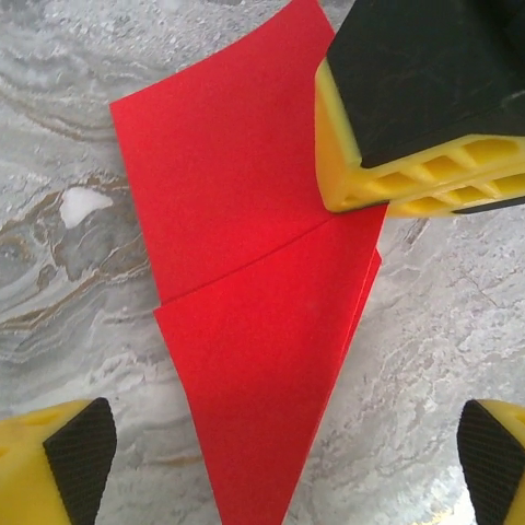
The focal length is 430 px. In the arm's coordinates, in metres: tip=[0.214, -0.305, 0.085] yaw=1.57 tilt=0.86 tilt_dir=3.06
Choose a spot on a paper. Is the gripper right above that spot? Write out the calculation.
Paper: at (264, 273)
Spot straight below the gripper: (272, 432)
Offset right in the picture ~ -0.004 m
Offset up in the picture ~ 0.054 m
Picture right, in the arm's axes = (cos(yaw), sin(yaw)) = (cos(1.57), sin(1.57)) = (0.001, 1.000)
Picture up, in the arm's axes = (-sin(yaw), cos(yaw)) = (-1.000, 0.001)
Move = offset right * picture right + offset up * picture up = -0.004 * (0.001, 1.000) + 0.054 * (-1.000, 0.001) = (-0.054, -0.004) m
Goal = tip + move = (0.214, -0.305) + (-0.054, -0.004) = (0.160, -0.309) m
Length of the move = sqrt((-0.054)**2 + (-0.004)**2) = 0.054 m
Lined up (within 0.02 m)? 0.054 >= 0.02, so no
